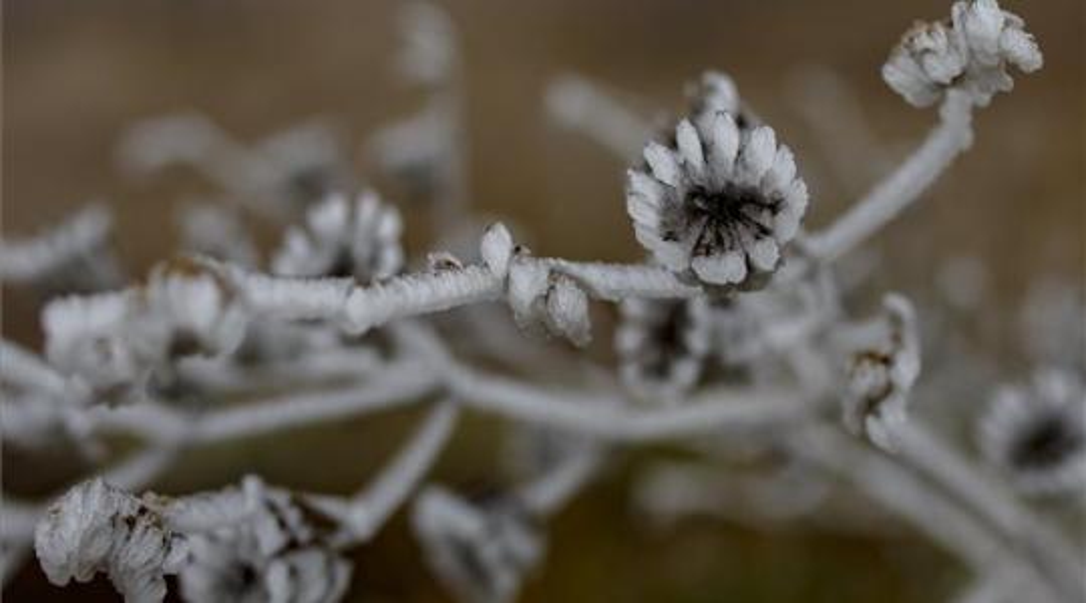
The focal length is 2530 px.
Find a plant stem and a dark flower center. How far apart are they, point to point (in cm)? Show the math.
Plant stem: at (899, 181), depth ≈ 16.0 cm
Dark flower center: at (729, 208), depth ≈ 14.8 cm
Gap across the image ≈ 1.2 cm
Depth gap = 16.0 − 14.8 = 1.2 cm
Distance = √(gap across the image² + depth gap²) = √(1.2² + 1.2²) = 1.7 cm
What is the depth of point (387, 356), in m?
0.194
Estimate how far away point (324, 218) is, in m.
0.182
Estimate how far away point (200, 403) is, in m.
0.197
